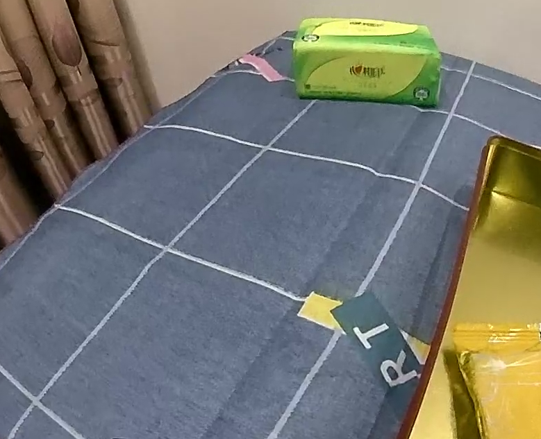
- camera range to the spot at pixel (329, 64) (cm): 37
- the spot at pixel (130, 18) camera distance (cm): 74
- distance camera to the spot at pixel (155, 328) (cm): 22
- farther item, the spot at pixel (411, 340) vs the spot at pixel (298, 206): spot at pixel (298, 206)
- Distance (the spot at pixel (411, 340), the spot at pixel (130, 18)) (cm): 79
